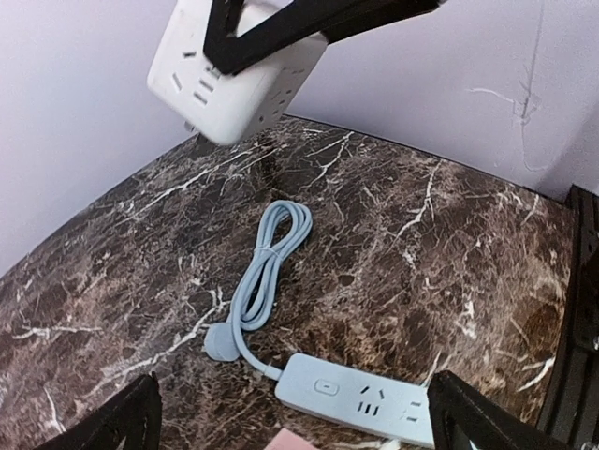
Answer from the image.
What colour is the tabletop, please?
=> The tabletop is dark brown with pale, marble-like veins.
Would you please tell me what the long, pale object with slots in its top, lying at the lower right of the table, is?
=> It is a power strip.
depth of the spot at pixel (36, 120)
Use a full sentence.
=> The camera sees the spot at pixel (36, 120) at a depth of 403 millimeters.
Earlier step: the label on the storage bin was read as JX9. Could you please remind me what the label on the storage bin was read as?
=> The label on the storage bin was read as JX9.
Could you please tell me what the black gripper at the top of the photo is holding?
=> It is holding a white, block-shaped object with slots in its faces.
